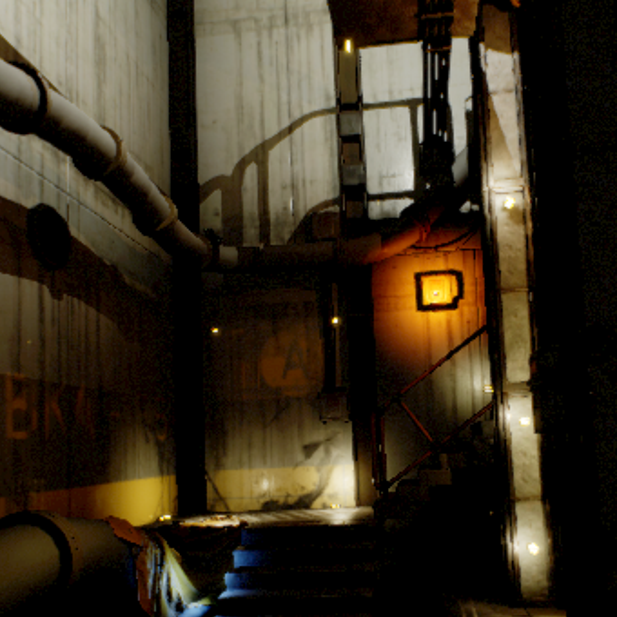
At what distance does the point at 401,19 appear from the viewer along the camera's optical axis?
864 centimetres

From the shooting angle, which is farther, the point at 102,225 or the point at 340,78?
the point at 340,78

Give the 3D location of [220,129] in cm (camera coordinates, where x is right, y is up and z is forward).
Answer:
(-170, 350, 1277)

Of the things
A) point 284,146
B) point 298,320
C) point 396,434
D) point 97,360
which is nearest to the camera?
point 97,360

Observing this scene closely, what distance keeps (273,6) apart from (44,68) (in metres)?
6.03

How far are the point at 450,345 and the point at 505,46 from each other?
490 centimetres

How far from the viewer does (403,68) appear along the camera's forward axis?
12.3 meters

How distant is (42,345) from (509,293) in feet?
20.7

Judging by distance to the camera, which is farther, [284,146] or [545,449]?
[284,146]

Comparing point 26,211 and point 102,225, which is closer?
point 26,211

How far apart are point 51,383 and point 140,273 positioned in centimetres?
328

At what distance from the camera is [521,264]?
8347 mm

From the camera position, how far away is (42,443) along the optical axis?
748cm

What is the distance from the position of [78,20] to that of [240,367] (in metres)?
5.98

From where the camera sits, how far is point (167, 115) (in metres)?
12.7

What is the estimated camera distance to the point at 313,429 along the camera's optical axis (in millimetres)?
10976

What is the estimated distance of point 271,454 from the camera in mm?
11026

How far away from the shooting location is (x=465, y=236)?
11228 millimetres

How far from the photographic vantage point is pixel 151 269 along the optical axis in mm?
11124

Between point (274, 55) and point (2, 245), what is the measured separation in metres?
7.63

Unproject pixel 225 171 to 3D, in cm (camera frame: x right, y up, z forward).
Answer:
(-158, 265, 1254)

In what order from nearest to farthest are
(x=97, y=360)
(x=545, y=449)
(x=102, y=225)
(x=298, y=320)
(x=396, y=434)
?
(x=545, y=449) < (x=97, y=360) < (x=102, y=225) < (x=396, y=434) < (x=298, y=320)

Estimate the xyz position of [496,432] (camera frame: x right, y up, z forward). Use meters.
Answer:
(2.81, -1.86, 8.23)
